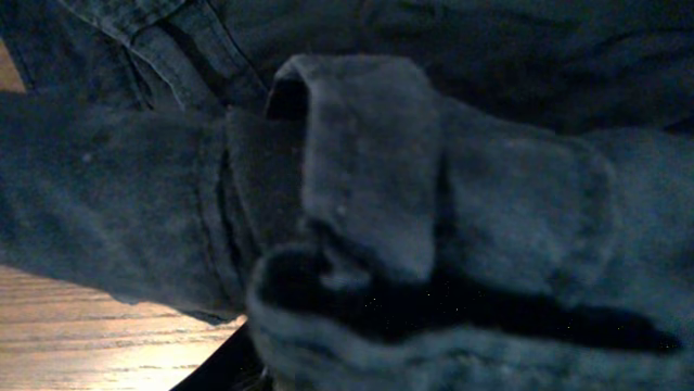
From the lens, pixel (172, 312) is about 14.2 centimeters away.
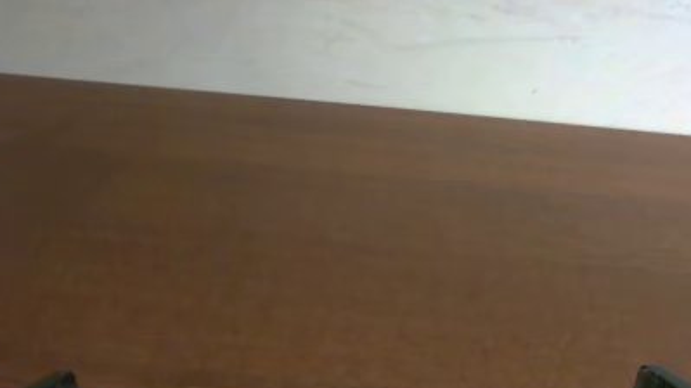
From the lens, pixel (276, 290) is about 36.6 centimeters away.
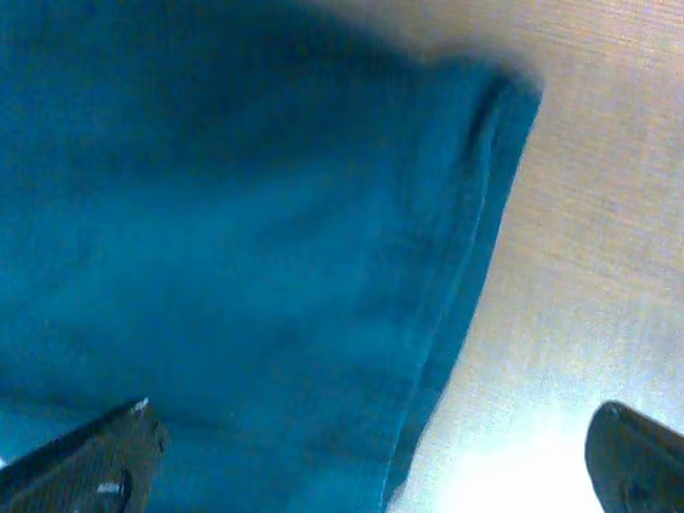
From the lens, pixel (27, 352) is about 28.0 centimeters away.
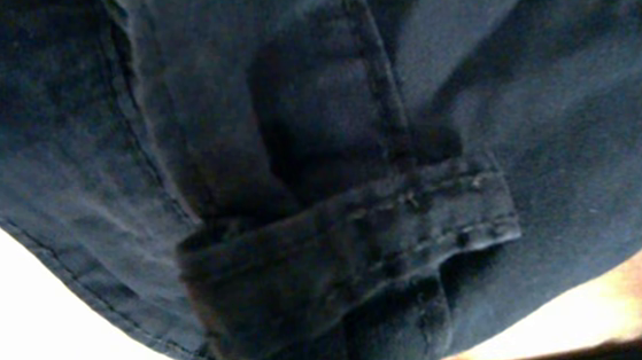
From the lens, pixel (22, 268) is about 20.0 centimeters away.
